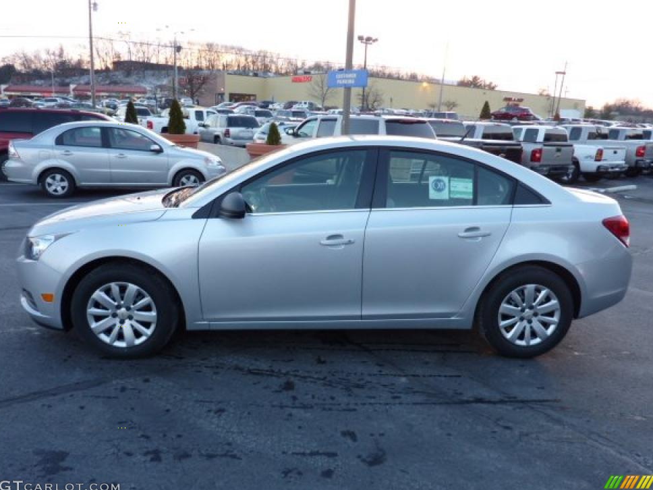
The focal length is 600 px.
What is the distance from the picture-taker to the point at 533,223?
15.2ft

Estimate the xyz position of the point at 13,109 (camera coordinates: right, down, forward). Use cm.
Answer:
(-744, -323, 1441)

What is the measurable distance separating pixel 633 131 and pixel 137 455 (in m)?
25.7

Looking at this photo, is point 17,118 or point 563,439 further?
point 17,118

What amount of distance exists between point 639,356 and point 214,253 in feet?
11.8

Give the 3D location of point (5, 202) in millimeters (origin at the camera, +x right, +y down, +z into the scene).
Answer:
(-6247, -821, 11791)

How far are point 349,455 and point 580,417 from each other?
1621 mm

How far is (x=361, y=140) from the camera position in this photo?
4808 millimetres

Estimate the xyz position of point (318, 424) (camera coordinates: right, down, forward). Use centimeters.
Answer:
(-5, 111, 374)

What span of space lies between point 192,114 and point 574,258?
2814 cm

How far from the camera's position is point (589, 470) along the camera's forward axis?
3341 millimetres

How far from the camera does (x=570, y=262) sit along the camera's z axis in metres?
4.67

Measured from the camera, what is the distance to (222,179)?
4779 mm

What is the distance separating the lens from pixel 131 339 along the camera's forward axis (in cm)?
453

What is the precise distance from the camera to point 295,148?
4.79m

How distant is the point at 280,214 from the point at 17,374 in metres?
2.18

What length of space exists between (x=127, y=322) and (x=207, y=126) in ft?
83.0

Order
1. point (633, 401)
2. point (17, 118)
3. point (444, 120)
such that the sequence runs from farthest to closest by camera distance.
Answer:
point (444, 120) → point (17, 118) → point (633, 401)

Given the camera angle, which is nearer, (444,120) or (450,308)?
(450,308)

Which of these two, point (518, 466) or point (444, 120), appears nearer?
point (518, 466)

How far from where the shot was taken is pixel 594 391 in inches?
171

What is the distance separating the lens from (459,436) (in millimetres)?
3656

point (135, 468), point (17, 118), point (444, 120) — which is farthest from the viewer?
point (444, 120)
